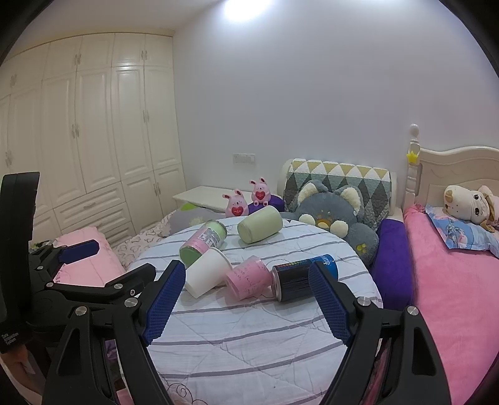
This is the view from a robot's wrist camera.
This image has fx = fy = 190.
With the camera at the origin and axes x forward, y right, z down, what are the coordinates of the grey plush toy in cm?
(88.0, 46.3, -0.9)
